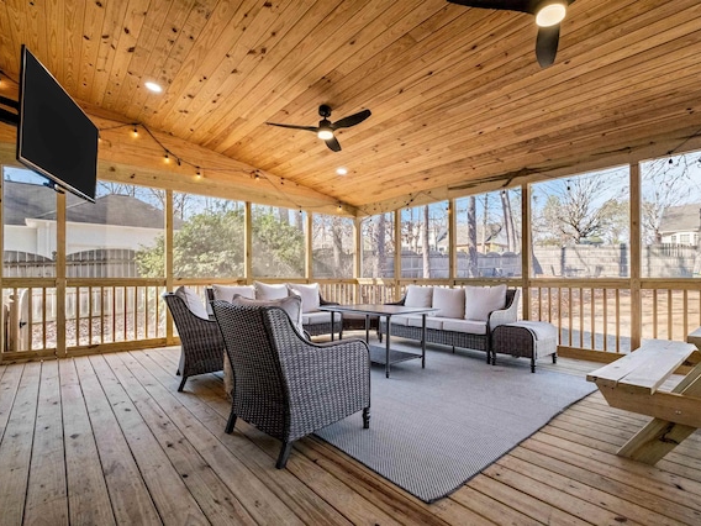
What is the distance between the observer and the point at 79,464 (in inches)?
78.7

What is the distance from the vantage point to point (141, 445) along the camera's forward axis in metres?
2.21

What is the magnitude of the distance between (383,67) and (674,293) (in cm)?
402

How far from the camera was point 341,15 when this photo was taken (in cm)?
276

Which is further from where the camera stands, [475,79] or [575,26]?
[475,79]

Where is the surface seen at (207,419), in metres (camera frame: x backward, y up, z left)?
(-2.61, -1.14, 1.04)

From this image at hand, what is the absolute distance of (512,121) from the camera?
392 cm

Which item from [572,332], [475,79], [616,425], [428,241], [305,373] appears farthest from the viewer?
[428,241]

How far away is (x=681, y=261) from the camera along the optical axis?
147 inches

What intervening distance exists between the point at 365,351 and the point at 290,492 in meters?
0.92

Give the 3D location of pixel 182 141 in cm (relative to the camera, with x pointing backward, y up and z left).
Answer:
(-553, 188, 260)

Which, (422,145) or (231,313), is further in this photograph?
(422,145)

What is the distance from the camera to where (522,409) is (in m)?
2.69

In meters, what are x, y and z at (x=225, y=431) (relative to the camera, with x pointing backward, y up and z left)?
(-2.38, -1.12, 0.83)

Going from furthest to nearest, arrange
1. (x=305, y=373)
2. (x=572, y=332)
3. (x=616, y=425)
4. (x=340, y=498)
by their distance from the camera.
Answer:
(x=572, y=332) > (x=616, y=425) > (x=305, y=373) > (x=340, y=498)

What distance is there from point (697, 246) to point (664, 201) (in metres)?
0.58

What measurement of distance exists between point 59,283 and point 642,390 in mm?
6064

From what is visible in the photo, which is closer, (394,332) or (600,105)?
(600,105)

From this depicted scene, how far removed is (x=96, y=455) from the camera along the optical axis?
82.9 inches

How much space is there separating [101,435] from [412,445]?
203 centimetres

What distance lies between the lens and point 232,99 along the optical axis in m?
4.21

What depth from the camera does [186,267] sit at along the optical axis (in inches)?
222

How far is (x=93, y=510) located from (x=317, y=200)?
5.93 m
